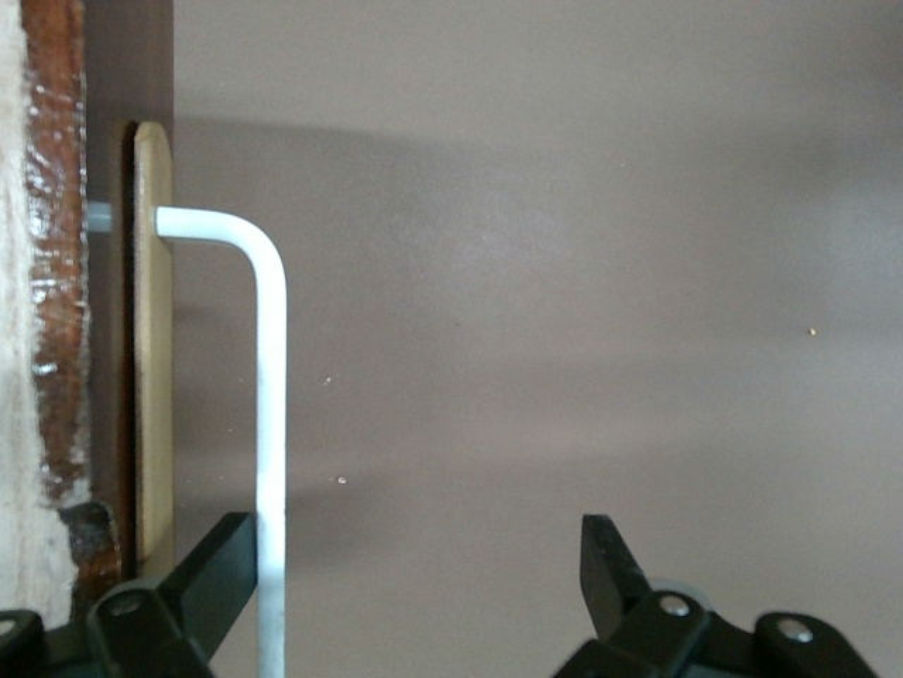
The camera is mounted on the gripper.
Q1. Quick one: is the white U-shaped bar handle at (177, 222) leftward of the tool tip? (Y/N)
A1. Y.

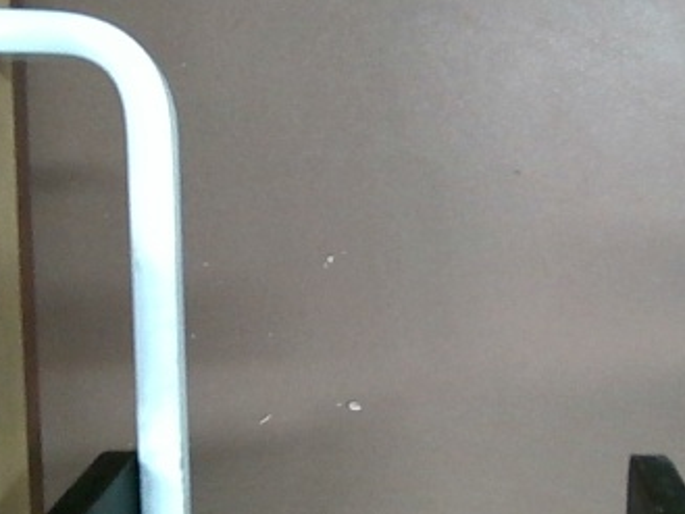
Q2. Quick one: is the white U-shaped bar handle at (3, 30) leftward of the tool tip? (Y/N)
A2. Y.

